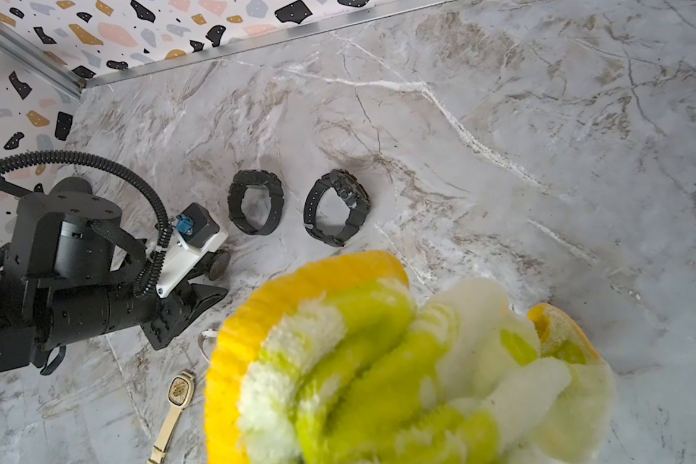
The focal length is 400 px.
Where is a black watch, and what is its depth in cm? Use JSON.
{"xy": [343, 183], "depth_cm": 43.9}
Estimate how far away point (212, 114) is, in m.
0.630
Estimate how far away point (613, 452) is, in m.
0.317
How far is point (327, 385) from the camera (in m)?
0.082
